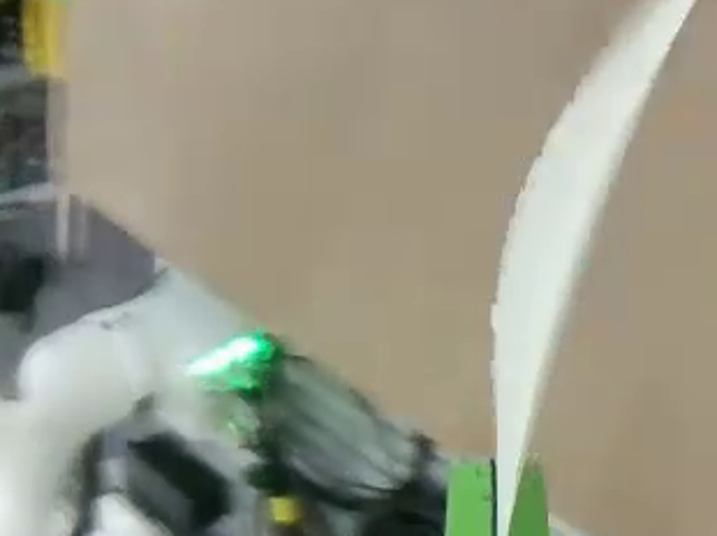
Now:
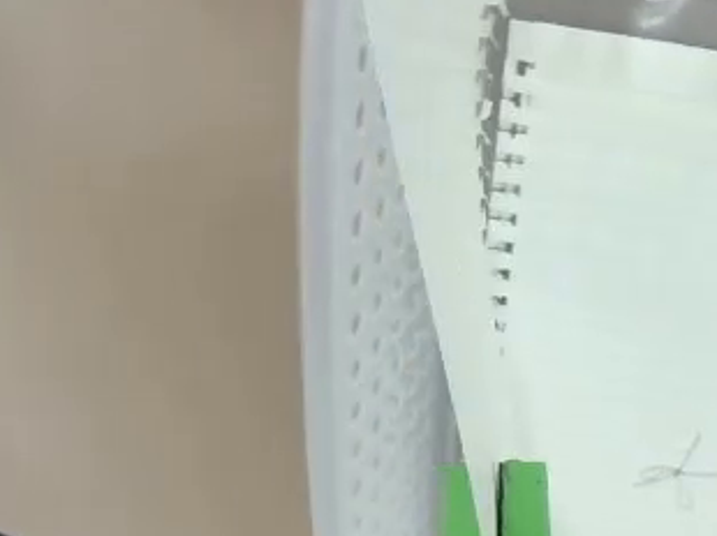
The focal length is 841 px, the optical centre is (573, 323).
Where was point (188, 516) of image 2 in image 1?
out of view
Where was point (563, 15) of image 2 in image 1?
out of view
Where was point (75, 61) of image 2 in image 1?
out of view
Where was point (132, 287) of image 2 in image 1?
out of view
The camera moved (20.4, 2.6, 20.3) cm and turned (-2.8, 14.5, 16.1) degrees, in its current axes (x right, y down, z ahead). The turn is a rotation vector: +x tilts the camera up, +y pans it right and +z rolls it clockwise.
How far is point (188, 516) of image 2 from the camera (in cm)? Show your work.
Same point in image 1: out of view, so can't triangulate
Estimated depth ≈ 31.1 cm
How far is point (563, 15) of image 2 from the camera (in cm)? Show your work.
Same point in image 1: out of view, so can't triangulate
Estimated depth ≈ 20.5 cm
